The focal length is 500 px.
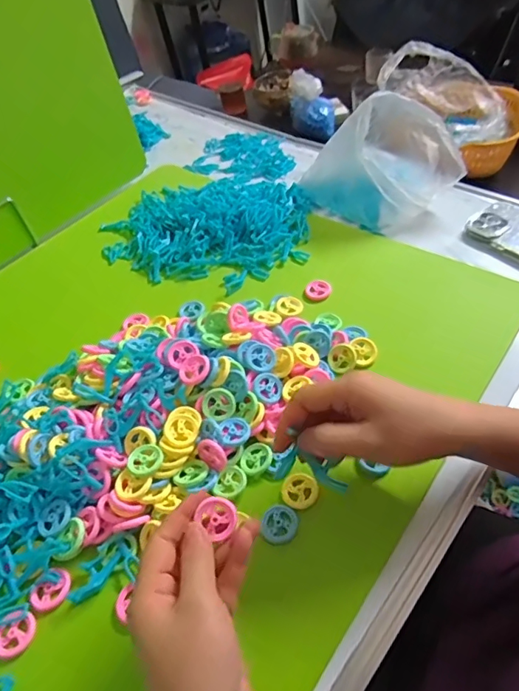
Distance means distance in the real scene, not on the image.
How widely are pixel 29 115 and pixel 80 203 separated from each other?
138 mm

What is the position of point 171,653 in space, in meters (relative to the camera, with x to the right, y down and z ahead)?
(-0.046, 0.166, 0.282)

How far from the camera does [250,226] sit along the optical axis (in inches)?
24.83

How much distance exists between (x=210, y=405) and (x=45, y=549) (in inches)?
6.55

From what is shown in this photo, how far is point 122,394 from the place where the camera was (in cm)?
47.5

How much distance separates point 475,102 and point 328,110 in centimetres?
27.8

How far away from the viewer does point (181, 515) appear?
0.356 metres

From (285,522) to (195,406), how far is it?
0.128 meters

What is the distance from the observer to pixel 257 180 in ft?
2.404

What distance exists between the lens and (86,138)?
27.98 inches

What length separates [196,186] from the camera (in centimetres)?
73.2

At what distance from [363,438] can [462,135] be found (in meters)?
0.625

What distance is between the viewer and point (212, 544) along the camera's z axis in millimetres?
351

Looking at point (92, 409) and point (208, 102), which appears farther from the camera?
point (208, 102)

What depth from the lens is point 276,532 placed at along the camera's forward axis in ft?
1.312

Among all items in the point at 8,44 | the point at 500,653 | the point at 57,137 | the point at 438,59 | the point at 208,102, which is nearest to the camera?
the point at 500,653

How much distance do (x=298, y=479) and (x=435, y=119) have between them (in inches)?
17.82

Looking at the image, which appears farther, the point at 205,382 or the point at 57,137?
the point at 57,137

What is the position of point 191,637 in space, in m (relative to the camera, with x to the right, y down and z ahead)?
(-0.036, 0.159, 0.285)

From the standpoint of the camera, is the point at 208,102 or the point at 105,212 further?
the point at 208,102

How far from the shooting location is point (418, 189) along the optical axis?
24.58 inches

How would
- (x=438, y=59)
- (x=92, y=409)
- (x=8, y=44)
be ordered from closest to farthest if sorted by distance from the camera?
(x=92, y=409) → (x=8, y=44) → (x=438, y=59)

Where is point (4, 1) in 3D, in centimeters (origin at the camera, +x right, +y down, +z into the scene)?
(-28.8, -39.3, 57.4)
